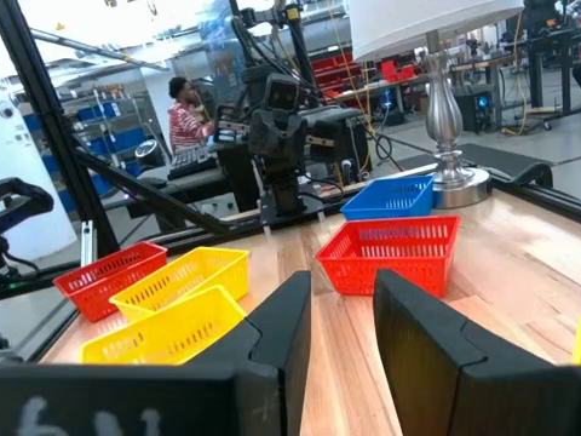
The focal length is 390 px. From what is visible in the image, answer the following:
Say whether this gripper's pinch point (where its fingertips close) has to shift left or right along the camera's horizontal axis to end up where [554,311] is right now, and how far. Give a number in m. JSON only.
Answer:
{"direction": "right", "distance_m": 0.229}

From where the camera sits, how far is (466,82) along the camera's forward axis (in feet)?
13.37

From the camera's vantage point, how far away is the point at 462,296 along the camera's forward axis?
41.0 centimetres

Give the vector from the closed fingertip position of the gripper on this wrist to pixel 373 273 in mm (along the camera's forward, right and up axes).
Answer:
(322, 78, -42)

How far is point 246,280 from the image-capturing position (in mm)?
541

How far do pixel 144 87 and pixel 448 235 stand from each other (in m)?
4.24

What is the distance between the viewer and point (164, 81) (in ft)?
13.74

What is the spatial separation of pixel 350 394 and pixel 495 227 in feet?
1.15

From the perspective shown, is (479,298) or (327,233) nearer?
(479,298)

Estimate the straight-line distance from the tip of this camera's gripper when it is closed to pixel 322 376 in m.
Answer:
0.27

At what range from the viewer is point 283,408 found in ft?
0.20

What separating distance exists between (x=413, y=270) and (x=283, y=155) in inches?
9.98

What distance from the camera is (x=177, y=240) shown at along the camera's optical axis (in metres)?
0.80

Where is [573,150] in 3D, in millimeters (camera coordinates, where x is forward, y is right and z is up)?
(3042, 2254, 535)

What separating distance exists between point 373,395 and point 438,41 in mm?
528

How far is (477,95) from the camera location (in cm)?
404.5

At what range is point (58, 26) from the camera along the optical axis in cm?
373.8

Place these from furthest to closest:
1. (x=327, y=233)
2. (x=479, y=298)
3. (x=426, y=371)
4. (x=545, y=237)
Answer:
(x=327, y=233)
(x=545, y=237)
(x=479, y=298)
(x=426, y=371)

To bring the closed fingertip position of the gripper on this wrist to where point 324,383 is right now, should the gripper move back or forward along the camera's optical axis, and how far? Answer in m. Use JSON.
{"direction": "forward", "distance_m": 0.234}

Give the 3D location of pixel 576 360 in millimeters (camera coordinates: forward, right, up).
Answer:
(236, 178, -88)

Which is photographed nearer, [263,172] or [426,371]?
[426,371]

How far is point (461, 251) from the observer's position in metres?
0.50

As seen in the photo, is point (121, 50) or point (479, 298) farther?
point (121, 50)

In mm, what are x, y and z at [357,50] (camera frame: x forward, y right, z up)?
(638, 110, 274)

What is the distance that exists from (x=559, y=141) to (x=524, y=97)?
2.851 feet

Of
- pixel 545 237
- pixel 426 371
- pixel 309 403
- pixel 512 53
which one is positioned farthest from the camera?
pixel 512 53

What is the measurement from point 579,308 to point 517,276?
0.08 m
